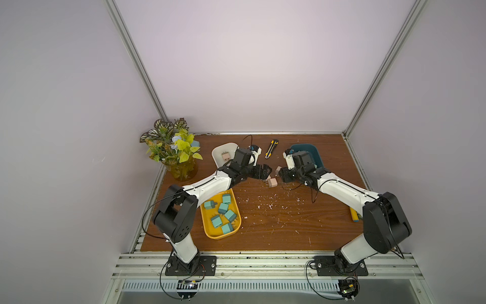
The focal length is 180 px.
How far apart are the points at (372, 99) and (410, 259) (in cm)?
77.3
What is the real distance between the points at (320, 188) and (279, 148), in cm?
54.5
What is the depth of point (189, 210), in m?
0.46
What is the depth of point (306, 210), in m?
0.90
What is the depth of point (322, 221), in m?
0.87
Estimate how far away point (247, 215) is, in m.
0.88
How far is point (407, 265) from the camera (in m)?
0.76
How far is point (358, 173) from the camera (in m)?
1.05
